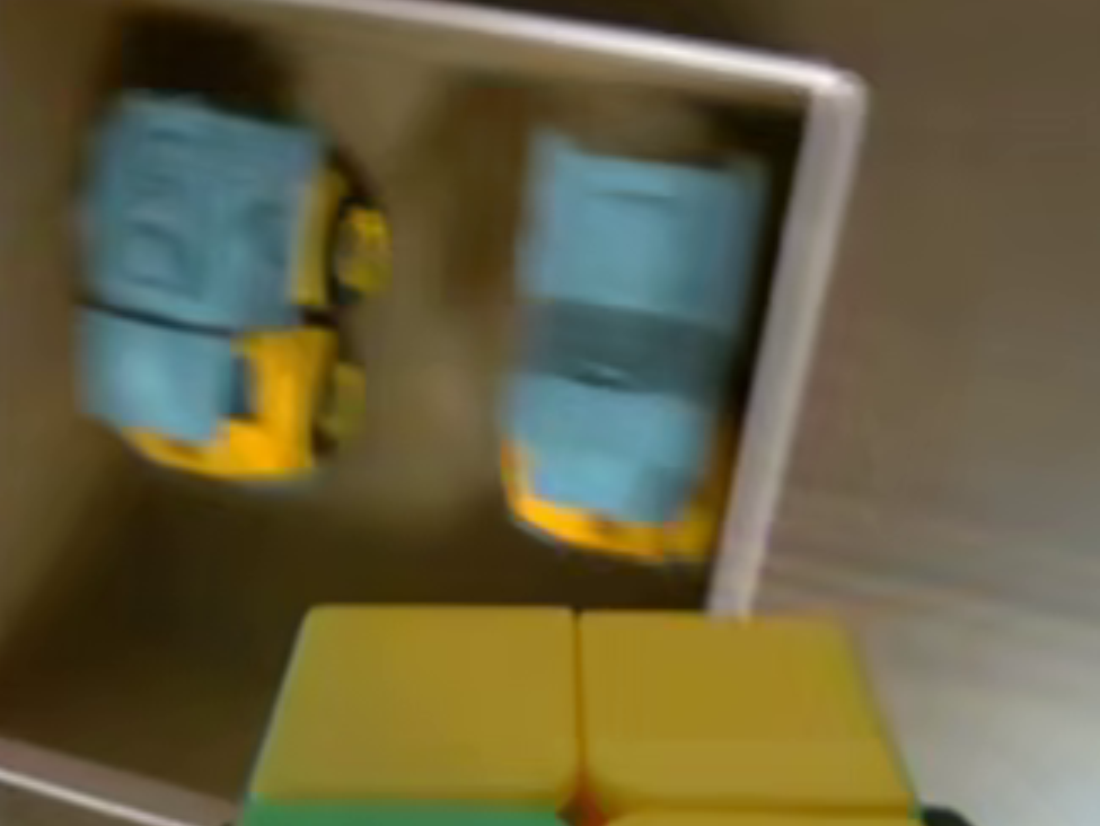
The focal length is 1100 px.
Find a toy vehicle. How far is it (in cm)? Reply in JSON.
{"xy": [235, 231], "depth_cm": 26.2}
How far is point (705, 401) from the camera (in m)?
0.243
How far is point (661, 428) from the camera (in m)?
0.245
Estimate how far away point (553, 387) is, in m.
0.250
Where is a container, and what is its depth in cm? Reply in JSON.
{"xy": [116, 580], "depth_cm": 34.7}
